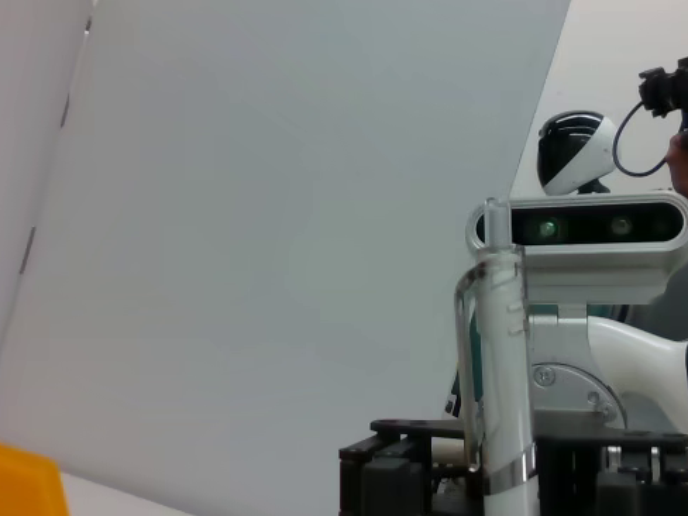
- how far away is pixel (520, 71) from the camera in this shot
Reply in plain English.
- From the lens, pixel (520, 71) is about 72.6 cm away.
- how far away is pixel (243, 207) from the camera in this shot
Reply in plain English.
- From the lens, pixel (243, 207) is about 74.3 cm away.
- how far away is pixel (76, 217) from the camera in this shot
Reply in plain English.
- From the lens, pixel (76, 217) is about 75.4 cm away.
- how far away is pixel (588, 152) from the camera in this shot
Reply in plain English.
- From the lens, pixel (588, 152) is about 204.3 cm away.
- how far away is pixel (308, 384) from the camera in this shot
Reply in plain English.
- From the lens, pixel (308, 384) is about 74.7 cm away.
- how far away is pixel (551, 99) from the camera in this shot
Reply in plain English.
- From the lens, pixel (551, 99) is about 245.2 cm away.
